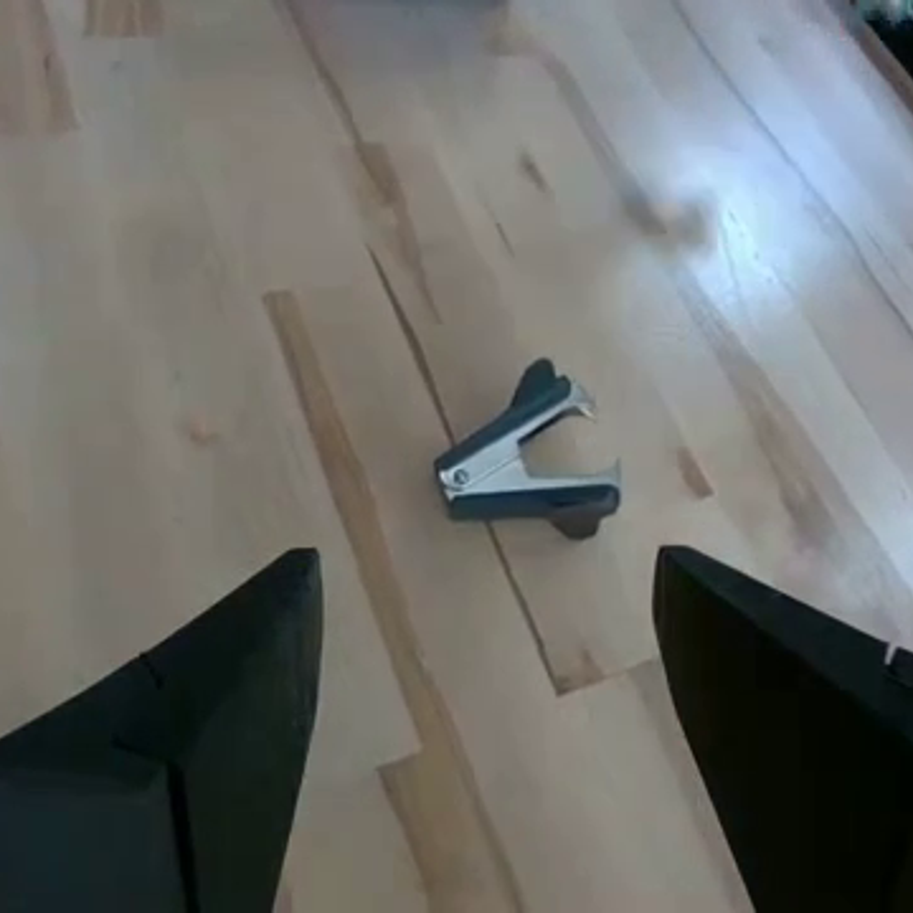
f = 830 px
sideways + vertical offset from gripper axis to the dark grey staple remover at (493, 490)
Right: 0.9 cm, down: 4.3 cm.
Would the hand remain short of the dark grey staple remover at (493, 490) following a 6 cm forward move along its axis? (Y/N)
Y.
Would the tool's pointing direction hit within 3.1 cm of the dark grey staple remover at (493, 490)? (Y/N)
N.
